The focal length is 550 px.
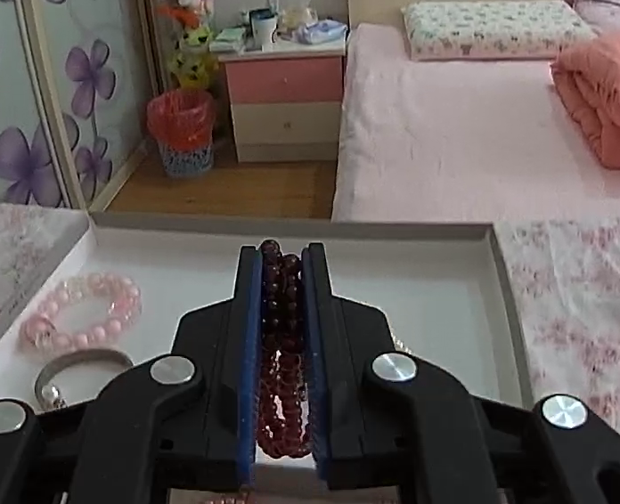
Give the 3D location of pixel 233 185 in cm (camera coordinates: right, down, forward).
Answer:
(-28.1, -24.3, 201.5)

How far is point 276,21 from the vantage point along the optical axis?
195.6 cm

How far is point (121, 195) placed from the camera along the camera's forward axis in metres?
2.001

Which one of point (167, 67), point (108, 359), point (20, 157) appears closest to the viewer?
point (108, 359)

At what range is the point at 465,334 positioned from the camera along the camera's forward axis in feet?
1.141

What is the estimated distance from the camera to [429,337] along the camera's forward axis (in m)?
0.349

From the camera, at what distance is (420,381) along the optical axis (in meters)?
0.081

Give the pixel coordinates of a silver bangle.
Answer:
(77, 369)

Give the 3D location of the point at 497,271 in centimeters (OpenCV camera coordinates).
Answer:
(12.8, 1.7, 36.5)

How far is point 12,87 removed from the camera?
136.5 cm

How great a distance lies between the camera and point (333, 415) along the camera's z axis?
79 millimetres

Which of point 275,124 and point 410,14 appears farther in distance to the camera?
point 275,124

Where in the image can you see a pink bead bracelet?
(83, 308)

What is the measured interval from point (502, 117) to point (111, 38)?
145.4 cm

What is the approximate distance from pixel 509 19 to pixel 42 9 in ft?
5.121

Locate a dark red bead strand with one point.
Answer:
(283, 347)

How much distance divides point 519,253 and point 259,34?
1761 mm

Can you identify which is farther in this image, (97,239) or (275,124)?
(275,124)

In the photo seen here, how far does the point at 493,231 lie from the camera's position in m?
0.382

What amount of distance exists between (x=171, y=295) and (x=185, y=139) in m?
1.690
